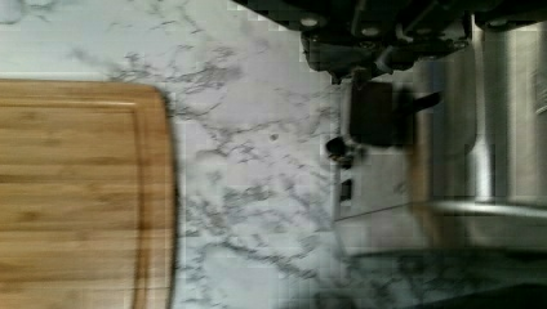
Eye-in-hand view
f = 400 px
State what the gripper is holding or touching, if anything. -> The dark gripper parts are at the top of the picture, but the view is too blurry to tell whether they are holding or touching anything.
I'd like the distance from the camera to the surface at [228, 71]. Tell me briefly. -> 37.5 cm or so.
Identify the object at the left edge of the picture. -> It is a wooden cutting board.
Which is farther away in this picture, the point at [370, 115] or the surface at [231, 225]? Answer in a sentence. -> The surface at [231, 225] is further away.
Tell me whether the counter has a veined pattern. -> Yes, it does.
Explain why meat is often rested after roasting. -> Resting lets the juices settle and thicken, so less is lost when the meat is carved.
From the camera's point of view, how much farther is the surface at [281, 37] than the surface at [444, 220]? Answer in a sentence. -> That's about 19.0 cm.
Of the surface at [165, 19] and the surface at [145, 155], which sits deeper in the scene? Tell me briefly. -> Looks like the surface at [165, 19].
